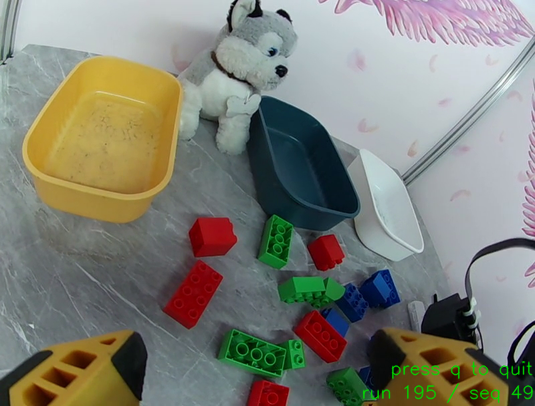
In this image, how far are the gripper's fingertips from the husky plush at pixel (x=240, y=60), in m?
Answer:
around 0.314 metres
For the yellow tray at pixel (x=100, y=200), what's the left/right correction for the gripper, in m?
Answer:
left 0.140 metres
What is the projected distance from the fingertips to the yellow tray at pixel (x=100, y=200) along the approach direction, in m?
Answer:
around 0.139 metres
